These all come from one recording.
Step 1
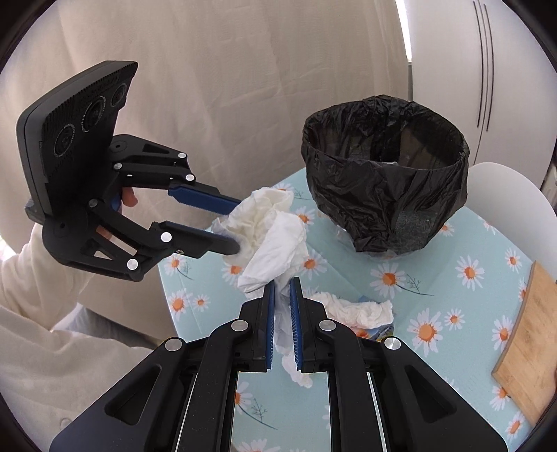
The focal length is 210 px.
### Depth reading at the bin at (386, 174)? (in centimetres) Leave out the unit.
17.5

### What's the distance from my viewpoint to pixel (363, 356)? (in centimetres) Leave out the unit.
6.6

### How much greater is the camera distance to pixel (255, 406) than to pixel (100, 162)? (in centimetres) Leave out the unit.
10.3

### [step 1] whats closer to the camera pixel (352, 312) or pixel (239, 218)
pixel (239, 218)

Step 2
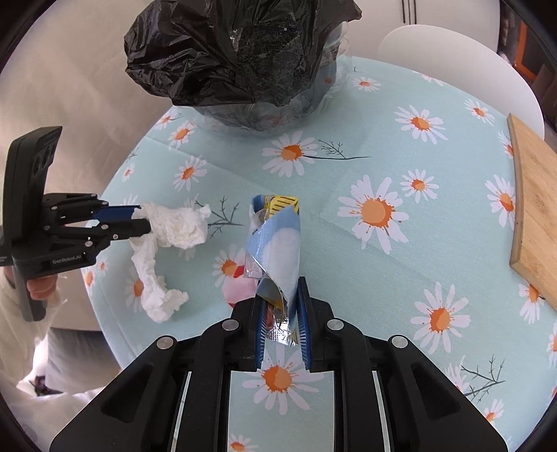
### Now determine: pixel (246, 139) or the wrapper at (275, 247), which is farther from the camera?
pixel (246, 139)

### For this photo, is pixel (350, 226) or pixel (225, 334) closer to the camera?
pixel (225, 334)

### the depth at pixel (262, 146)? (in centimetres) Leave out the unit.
22.7

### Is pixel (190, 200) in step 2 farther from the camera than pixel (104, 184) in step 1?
Yep

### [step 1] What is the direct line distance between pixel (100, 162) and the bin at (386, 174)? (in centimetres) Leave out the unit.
24.4

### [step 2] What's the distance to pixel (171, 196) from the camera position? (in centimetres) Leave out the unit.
24.3

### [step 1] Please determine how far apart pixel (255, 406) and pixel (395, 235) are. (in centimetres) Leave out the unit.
28.8

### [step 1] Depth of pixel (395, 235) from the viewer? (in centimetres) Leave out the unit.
22.5

